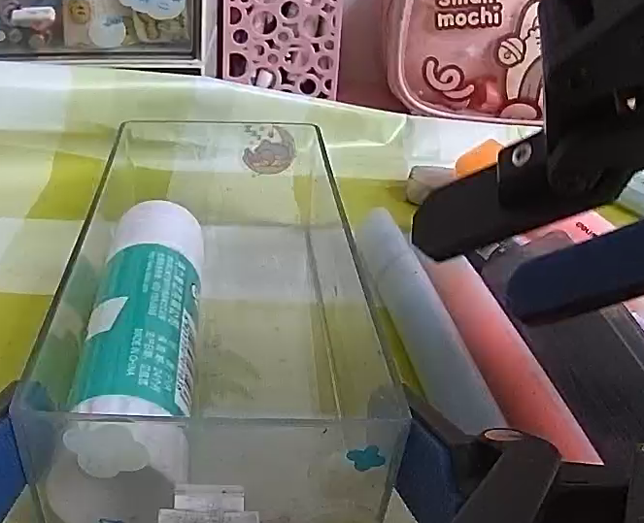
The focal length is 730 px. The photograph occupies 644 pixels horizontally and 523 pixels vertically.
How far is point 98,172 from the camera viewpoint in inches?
12.17

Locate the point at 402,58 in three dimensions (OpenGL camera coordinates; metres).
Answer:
(0.046, 0.110, -0.386)

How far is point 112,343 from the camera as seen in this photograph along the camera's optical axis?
5.85 inches

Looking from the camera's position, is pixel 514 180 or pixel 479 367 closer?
pixel 514 180

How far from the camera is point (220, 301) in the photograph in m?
0.225

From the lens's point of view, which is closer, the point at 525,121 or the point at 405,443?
the point at 405,443

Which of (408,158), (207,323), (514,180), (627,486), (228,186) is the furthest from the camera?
(408,158)

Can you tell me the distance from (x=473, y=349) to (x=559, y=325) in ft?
0.091

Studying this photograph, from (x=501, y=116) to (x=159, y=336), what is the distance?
300mm

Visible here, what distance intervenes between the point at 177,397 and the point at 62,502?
0.108ft

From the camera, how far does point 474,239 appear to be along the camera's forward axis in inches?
6.32

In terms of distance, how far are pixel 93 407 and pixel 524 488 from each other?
0.083 metres

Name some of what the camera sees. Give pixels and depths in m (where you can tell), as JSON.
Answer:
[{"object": "clear plastic tray", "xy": [349, 260]}, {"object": "pink pen cup", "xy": [281, 17], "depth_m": 0.387}]

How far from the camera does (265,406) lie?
0.182 meters

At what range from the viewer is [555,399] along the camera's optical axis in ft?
0.608

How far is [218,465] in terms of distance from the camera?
0.119 m

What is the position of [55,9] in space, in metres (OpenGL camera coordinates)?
(-0.114, 0.111, -0.289)

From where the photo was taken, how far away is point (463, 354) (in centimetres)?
20.2
